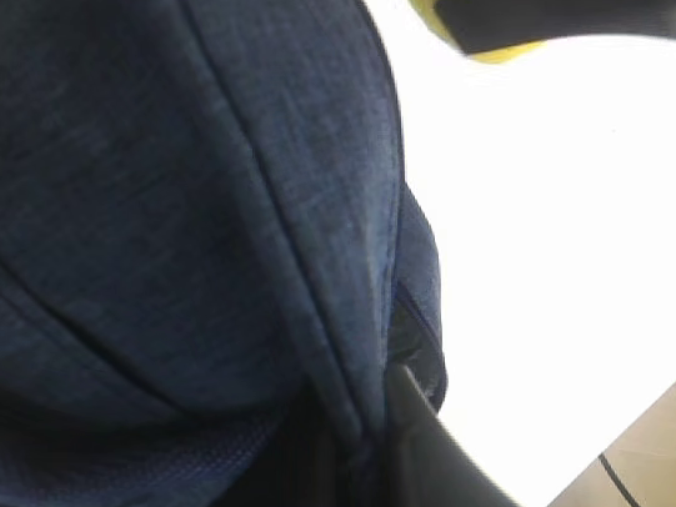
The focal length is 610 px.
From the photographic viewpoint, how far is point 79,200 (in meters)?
0.12

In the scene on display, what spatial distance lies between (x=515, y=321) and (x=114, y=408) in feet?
0.85

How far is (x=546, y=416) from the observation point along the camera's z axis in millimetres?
349

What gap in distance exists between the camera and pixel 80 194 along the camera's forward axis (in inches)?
4.53

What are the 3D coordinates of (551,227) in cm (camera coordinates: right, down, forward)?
(12.2, -1.5, 35.1)

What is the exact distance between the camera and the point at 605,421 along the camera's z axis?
36.4cm

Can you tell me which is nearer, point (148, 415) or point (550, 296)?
point (148, 415)

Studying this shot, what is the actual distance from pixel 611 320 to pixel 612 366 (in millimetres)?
27

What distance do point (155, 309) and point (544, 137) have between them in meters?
0.28

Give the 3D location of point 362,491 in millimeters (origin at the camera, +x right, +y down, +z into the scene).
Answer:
(4, 34, 90)

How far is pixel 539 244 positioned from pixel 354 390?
27.8 centimetres

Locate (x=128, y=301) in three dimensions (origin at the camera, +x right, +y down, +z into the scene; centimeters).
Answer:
(-4.1, 0.9, 12.1)

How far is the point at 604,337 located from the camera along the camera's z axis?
14.30 inches

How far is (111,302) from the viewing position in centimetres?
12.1

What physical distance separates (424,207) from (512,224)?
5.6 centimetres

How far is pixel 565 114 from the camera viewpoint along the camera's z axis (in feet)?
1.16

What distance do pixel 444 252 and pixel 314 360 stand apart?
240mm

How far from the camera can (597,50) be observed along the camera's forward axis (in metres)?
0.36

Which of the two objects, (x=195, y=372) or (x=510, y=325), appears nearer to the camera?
(x=195, y=372)

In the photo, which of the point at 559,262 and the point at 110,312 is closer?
the point at 110,312

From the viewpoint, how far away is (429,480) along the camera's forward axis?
0.258 ft
